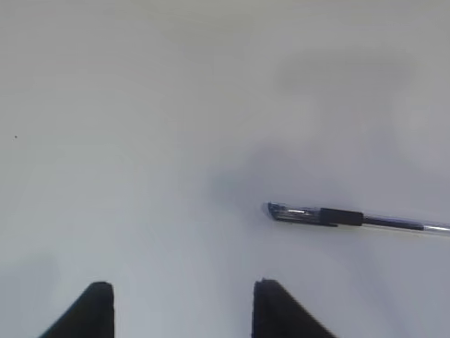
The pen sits 23.1 centimeters from the gripper's fingertips.
